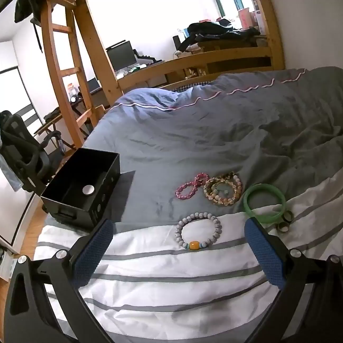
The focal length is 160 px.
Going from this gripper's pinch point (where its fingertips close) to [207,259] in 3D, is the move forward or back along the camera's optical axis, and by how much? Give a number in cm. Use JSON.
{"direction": "forward", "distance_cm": 6.1}

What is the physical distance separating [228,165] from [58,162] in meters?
1.472

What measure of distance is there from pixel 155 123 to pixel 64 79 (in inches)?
84.72

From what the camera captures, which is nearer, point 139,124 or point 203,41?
point 139,124

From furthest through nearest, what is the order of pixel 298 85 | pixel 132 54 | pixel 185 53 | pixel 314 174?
pixel 132 54 → pixel 185 53 → pixel 298 85 → pixel 314 174

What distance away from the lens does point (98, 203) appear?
28.0 cm

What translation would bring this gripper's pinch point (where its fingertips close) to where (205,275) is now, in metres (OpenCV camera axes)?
(0.034, 0.091, 0.041)

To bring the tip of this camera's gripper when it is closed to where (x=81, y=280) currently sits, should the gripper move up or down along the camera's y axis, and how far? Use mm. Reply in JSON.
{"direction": "down", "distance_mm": 17}

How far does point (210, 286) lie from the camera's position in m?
0.154

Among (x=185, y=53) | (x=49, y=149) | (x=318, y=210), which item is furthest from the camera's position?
(x=49, y=149)

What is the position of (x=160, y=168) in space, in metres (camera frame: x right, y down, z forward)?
(-0.025, -0.006, 0.367)

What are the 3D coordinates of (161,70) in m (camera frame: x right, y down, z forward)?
(-0.064, -0.562, 0.788)

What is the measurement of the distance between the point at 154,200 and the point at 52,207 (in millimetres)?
207

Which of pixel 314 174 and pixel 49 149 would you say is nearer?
pixel 314 174

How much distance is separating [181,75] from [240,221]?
1.968 metres

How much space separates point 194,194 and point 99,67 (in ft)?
2.881

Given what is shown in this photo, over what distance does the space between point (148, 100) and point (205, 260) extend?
600mm

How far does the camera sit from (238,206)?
0.238 metres

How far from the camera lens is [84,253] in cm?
6.9

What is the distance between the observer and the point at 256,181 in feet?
0.849

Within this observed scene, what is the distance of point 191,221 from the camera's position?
0.249m

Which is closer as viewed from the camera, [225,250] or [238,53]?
[225,250]

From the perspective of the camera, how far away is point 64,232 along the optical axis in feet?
0.833

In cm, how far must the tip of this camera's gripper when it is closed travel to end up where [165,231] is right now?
12.8

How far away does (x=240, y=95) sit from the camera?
512 millimetres

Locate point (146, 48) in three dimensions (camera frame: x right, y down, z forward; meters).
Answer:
(-0.336, -1.522, 1.589)

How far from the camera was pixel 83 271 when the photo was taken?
6.5 cm
